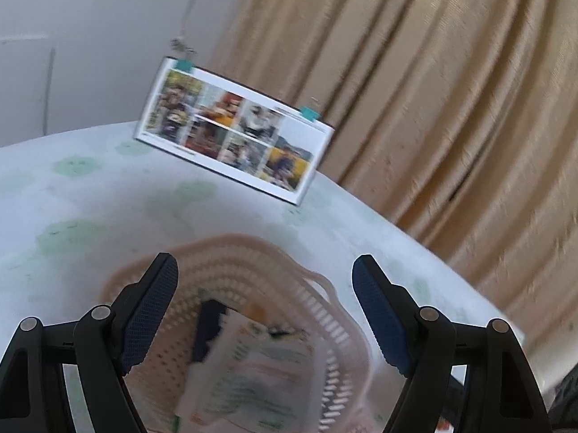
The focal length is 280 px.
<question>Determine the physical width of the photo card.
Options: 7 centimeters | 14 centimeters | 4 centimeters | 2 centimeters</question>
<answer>14 centimeters</answer>
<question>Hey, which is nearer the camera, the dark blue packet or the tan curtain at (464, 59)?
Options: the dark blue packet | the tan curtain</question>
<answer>the dark blue packet</answer>
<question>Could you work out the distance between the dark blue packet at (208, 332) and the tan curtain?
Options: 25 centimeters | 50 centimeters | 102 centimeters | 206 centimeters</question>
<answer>102 centimeters</answer>
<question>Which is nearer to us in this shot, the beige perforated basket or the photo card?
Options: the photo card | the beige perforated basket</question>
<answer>the beige perforated basket</answer>
